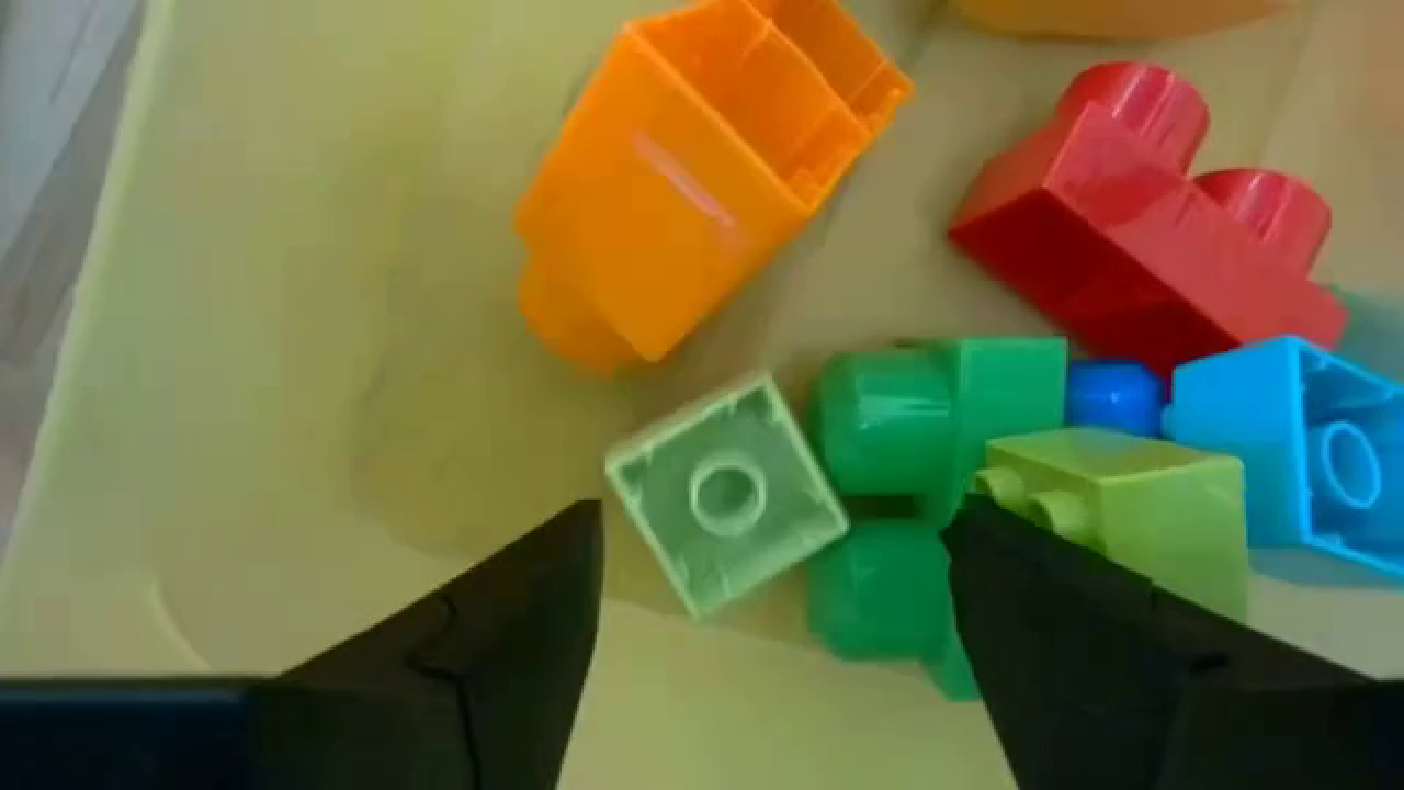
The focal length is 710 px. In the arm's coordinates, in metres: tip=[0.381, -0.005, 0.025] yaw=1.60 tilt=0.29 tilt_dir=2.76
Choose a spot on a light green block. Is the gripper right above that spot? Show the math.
Light green block: pixel (725, 494)
Where the gripper would land: (758, 507)
Error right in the picture ≈ -0.006 m
Error up in the picture ≈ 0.002 m
Picture right, in the arm's axes = (cos(yaw), sin(yaw)) = (cos(1.60), sin(1.60)) = (-0.029, 1.000)
Picture up, in the arm's axes = (-sin(yaw), cos(yaw)) = (-1.000, -0.029)
Move = error right * picture right + error up * picture up = -0.006 * (-0.029, 1.000) + 0.002 * (-1.000, -0.029) = (-0.002, -0.006) m
New position = tip + move = (0.381, -0.005) + (-0.002, -0.006) = (0.379, -0.011) m
Length of the move = sqrt((-0.002)^2 + (-0.006)^2) = 0.006 m
Lined up (within 0.02 m)? 0.006 < 0.02, so yes
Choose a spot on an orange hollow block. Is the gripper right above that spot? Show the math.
Orange hollow block: pixel (703, 163)
Where the gripper would land: (758, 507)
Error right in the picture ≈ -0.013 m
Error up in the picture ≈ 0.049 m
Picture right, in the arm's axes = (cos(yaw), sin(yaw)) = (cos(1.60), sin(1.60)) = (-0.029, 1.000)
Picture up, in the arm's axes = (-sin(yaw), cos(yaw)) = (-1.000, -0.029)
Move = error right * picture right + error up * picture up = -0.013 * (-0.029, 1.000) + 0.049 * (-1.000, -0.029) = (-0.049, -0.014) m
New position = tip + move = (0.381, -0.005) + (-0.049, -0.014) = (0.332, -0.019) m
Length of the move = sqrt((-0.049)^2 + (-0.014)^2) = 0.051 m
Lined up (within 0.02 m)? 0.051 >= 0.02, so no
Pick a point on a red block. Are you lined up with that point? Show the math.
Red block: pixel (1130, 209)
Where the gripper would land: (758, 507)
Error right in the picture ≈ 0.061 m
Error up in the picture ≈ 0.050 m
Picture right, in the arm's axes = (cos(yaw), sin(yaw)) = (cos(1.60), sin(1.60)) = (-0.029, 1.000)
Picture up, in the arm's axes = (-sin(yaw), cos(yaw)) = (-1.000, -0.029)
Move = error right * picture right + error up * picture up = 0.061 * (-0.029, 1.000) + 0.050 * (-1.000, -0.029) = (-0.052, 0.060) m
New position = tip + move = (0.381, -0.005) + (-0.052, 0.060) = (0.329, 0.055) m
Length of the move = sqrt((-0.052)^2 + 0.060^2) = 0.079 m
Lined up (within 0.02 m)? 0.079 >= 0.02, so no
